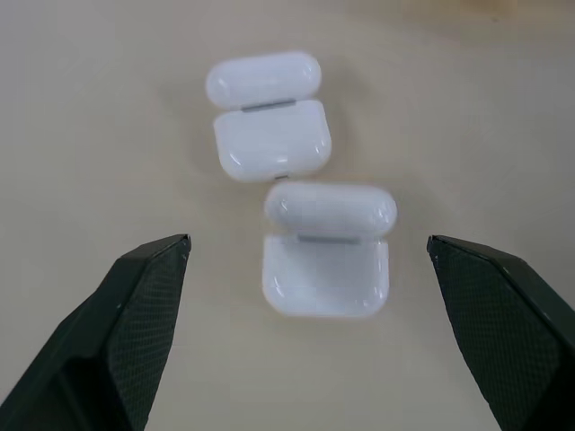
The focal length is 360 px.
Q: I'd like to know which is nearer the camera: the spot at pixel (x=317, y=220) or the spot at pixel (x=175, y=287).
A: spot at pixel (x=175, y=287)
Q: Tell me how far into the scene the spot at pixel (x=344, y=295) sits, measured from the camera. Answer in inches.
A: 5.1
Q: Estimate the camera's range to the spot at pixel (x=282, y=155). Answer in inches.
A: 6.0
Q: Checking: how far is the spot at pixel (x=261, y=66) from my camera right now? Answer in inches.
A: 5.8
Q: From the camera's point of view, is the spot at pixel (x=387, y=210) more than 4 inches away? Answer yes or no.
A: Yes
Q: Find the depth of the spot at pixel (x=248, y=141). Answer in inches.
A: 6.1
